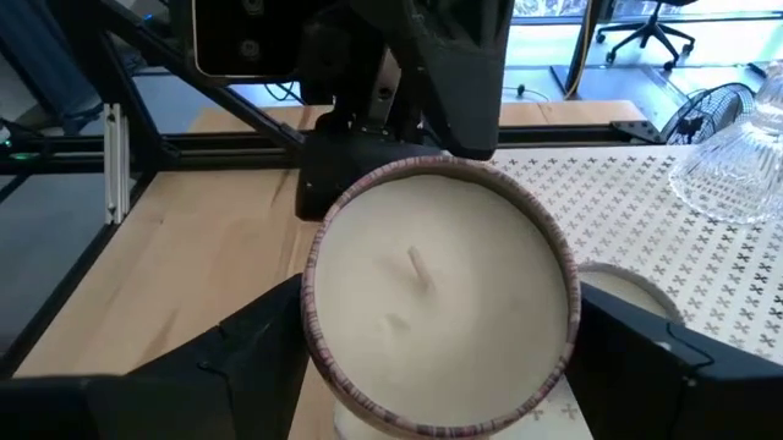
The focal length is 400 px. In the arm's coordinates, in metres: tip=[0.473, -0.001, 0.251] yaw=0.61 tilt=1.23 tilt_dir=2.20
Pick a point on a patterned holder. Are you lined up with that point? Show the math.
Patterned holder: at (458, 169)
Spot straight below the gripper: (438, 287)
Gap right in the picture ~ 0.004 m
Gap up in the picture ~ 0.007 m
Picture right, in the arm's axes = (cos(yaw), sin(yaw)) = (cos(0.61), sin(0.61)) = (0.820, 0.573)
Picture up, in the arm's axes = (-sin(yaw), cos(yaw)) = (-0.573, 0.820)
Move = gap right * picture right + gap up * picture up = 0.004 * (0.820, 0.573) + 0.007 * (-0.573, 0.820) = (-0.001, 0.008) m
Goal = tip + move = (0.473, -0.001) + (-0.001, 0.008) = (0.472, 0.007) m
Length of the move = sqrt((-0.001)**2 + 0.008**2) = 0.008 m
Lined up (within 0.02 m)? 0.008 < 0.02, so yes
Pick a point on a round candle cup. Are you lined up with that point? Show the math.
Round candle cup: at (442, 300)
Spot straight below the gripper: (438, 287)
Gap right in the picture ~ 0.000 m
Gap up in the picture ~ -0.018 m
Picture right, in the arm's axes = (cos(yaw), sin(yaw)) = (cos(0.61), sin(0.61)) = (0.820, 0.573)
Picture up, in the arm's axes = (-sin(yaw), cos(yaw)) = (-0.573, 0.820)
Move = gap right * picture right + gap up * picture up = 0.000 * (0.820, 0.573) + (-0.018) * (-0.573, 0.820) = (0.010, -0.015) m
Goal = tip + move = (0.473, -0.001) + (0.010, -0.015) = (0.483, -0.016) m
Length of the move = sqrt(0.010**2 + (-0.015)**2) = 0.018 m
Lined up (within 0.02 m)? 0.018 < 0.02, so yes
